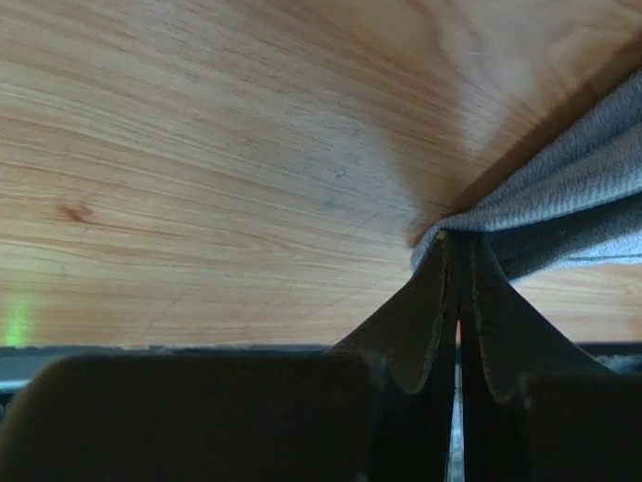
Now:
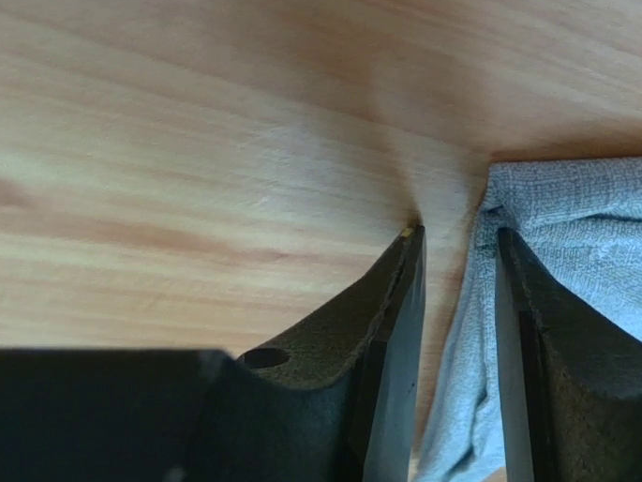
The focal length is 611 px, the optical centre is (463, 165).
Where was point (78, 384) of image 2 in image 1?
on the gripper
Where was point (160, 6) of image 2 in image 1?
out of view
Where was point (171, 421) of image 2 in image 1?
on the gripper
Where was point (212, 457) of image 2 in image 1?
on the gripper
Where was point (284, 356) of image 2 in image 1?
on the gripper
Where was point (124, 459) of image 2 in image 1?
on the gripper
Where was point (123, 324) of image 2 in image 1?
out of view
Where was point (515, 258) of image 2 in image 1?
on the gripper
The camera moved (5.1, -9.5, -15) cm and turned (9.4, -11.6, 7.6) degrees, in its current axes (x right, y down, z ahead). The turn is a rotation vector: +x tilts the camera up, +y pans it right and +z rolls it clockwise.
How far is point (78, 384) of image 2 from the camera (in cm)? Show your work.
Same point in image 1: it moves with the camera, so can't triangulate
Estimated depth ≈ 3.2 cm
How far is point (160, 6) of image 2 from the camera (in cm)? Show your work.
Same point in image 1: out of view, so can't triangulate
Estimated depth ≈ 8.9 cm
